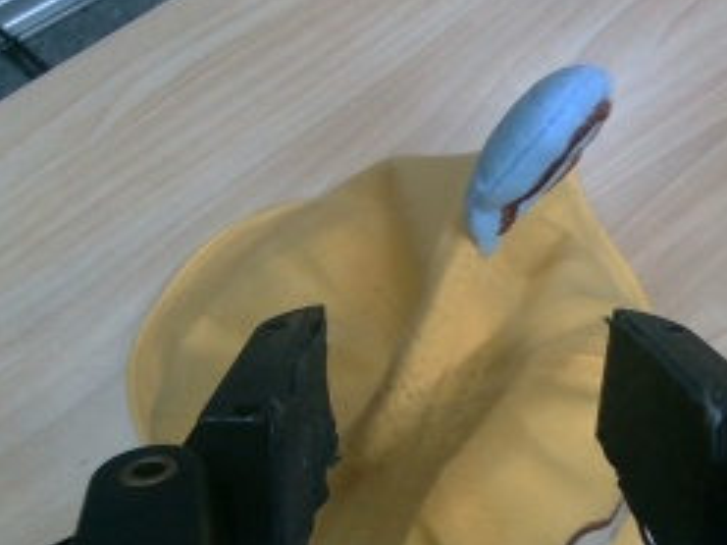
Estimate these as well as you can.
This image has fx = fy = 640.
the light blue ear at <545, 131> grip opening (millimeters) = 16
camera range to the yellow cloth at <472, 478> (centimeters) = 15
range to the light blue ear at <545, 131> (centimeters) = 11
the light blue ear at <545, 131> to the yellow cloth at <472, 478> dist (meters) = 0.08
